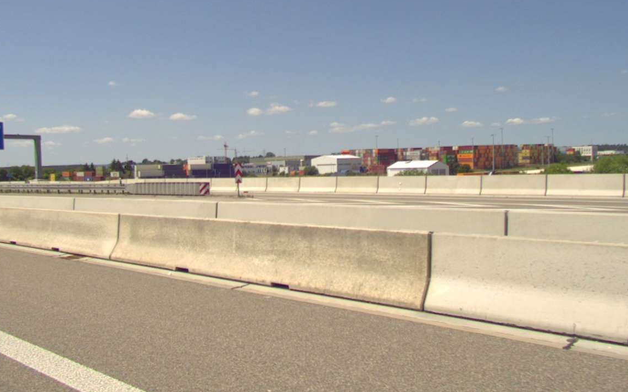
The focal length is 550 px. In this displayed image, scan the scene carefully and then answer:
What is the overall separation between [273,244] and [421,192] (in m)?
28.3

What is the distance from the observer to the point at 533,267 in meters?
5.49

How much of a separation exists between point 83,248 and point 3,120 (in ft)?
253

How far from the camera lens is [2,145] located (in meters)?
74.8

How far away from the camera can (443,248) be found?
5.99 m

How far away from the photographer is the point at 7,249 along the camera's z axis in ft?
37.2

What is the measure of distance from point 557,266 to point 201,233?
16.2 ft

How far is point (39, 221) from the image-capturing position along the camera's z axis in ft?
37.9

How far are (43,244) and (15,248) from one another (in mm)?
1028

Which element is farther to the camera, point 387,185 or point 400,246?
point 387,185

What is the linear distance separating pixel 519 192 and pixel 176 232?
25766 mm

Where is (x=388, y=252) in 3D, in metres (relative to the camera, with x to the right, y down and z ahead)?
(0.83, 0.61, 6.31)

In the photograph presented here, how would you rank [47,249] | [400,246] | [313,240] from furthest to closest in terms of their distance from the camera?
[47,249] > [313,240] > [400,246]

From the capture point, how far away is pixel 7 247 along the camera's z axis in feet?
38.5

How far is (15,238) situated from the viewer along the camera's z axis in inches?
470

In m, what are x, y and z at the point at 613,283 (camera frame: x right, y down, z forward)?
(2.60, 0.74, 5.08)

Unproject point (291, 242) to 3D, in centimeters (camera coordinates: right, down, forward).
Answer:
(-31, 59, 724)

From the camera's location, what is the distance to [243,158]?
3429cm

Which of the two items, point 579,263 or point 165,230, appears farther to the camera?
point 165,230

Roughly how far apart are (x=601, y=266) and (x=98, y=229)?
818 cm

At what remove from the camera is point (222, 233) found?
26.3 ft

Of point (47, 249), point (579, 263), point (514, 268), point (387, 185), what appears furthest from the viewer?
point (387, 185)

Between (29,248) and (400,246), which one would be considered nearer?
(400,246)
